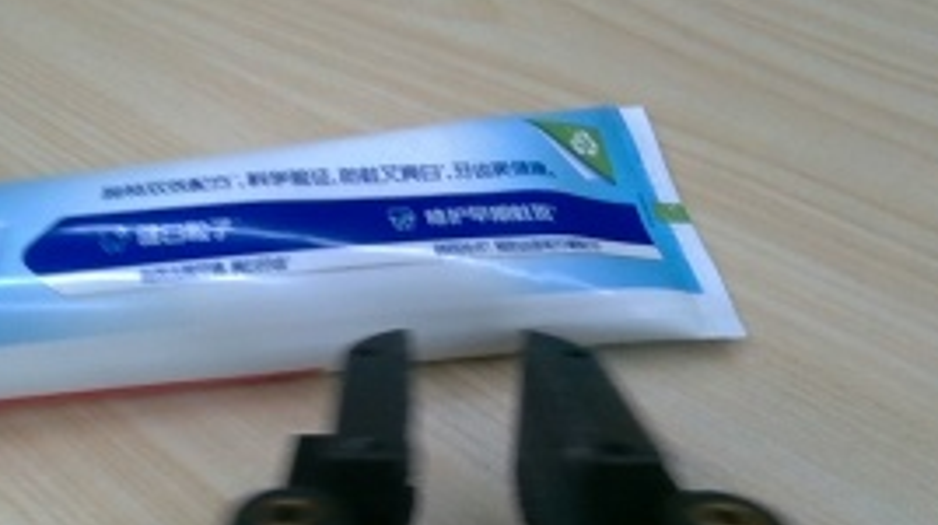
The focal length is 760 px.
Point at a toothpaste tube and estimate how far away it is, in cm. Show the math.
Pixel: (463, 232)
Edges: (175, 164), (194, 380)
Apparent size = sqrt((194 - 175)^2 + (380 - 164)^2) = 217 px
Actual size ≈ 3.9 cm
Distance = focal length * actual size / apparent size = 760 * 3.9 / 217 = 13.7 cm
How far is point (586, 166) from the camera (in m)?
0.153
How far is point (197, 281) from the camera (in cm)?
12.8
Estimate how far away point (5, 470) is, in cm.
13.9
